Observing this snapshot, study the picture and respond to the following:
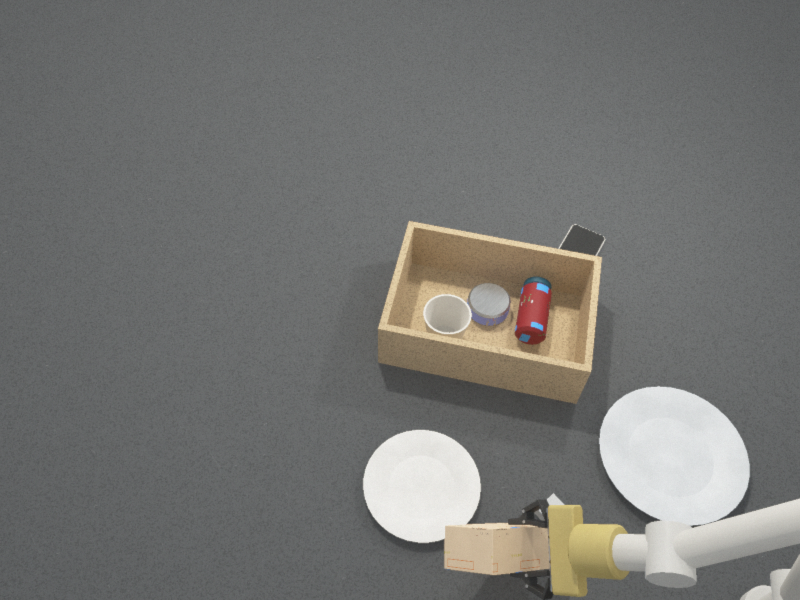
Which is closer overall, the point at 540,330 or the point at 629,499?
the point at 629,499

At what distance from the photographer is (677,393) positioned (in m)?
1.427

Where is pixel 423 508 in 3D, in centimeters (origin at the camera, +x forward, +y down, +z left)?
(130.5, 35.4, -4.0)

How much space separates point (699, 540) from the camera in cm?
95.0

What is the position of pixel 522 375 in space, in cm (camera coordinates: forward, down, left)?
(139.2, 13.7, -22.2)

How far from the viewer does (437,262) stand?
158.4 cm

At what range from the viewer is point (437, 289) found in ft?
5.148

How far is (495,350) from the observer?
1.353 m

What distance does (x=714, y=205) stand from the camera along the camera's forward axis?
1725mm

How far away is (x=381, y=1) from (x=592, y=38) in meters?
0.586

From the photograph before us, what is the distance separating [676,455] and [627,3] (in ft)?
4.476

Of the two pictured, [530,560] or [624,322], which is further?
[624,322]

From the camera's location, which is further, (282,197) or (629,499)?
(282,197)

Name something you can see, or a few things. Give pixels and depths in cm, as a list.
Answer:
- cup [447, 316]: 149.4 cm
- can [489, 304]: 150.8 cm

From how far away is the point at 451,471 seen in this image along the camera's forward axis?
4.408 ft

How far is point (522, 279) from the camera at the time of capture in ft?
5.142

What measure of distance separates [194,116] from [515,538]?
125.9 centimetres

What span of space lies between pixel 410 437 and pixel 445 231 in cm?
40.9
